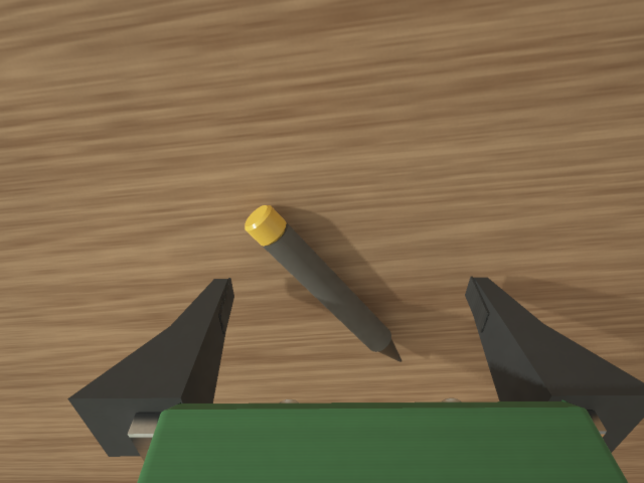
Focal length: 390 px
Question: Estimate the real-world distance between the marker near (319, 279) and the spot at pixel (480, 258).
Answer: around 58 millimetres

Question: distance from the spot at pixel (618, 206) to the spot at pixel (606, 48)?
Answer: around 52 millimetres

Question: Which has the larger depth value, the spot at pixel (480, 258) or the spot at pixel (581, 173)?
Answer: the spot at pixel (480, 258)

